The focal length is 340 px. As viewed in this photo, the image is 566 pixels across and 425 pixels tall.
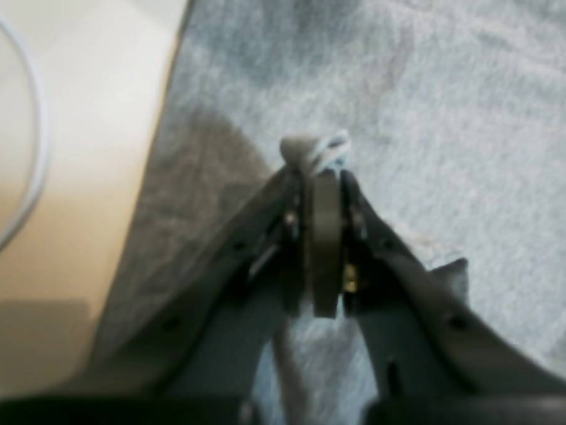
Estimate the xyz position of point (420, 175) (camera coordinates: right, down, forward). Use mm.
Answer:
(73, -20, 176)

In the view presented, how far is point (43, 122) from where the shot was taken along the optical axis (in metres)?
0.161

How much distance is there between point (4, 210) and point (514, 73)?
10.69 inches

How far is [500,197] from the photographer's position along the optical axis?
0.180m

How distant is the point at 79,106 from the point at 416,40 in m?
0.177

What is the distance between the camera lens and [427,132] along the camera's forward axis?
0.592 ft

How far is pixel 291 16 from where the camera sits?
0.588ft

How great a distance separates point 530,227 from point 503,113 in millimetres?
67

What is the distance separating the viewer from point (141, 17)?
175 mm

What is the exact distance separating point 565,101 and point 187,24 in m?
0.225

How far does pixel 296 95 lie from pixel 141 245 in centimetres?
10.4

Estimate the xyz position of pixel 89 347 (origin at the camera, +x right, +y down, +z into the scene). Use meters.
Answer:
(-0.078, 0.055, 0.148)

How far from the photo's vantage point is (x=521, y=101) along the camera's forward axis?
191 mm

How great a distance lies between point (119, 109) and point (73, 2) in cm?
5.9

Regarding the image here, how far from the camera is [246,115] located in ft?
0.564

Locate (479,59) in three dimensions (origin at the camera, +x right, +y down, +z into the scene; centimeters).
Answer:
(11.7, -9.1, 19.1)

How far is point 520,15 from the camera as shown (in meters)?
0.200

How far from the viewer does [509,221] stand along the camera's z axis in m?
0.178
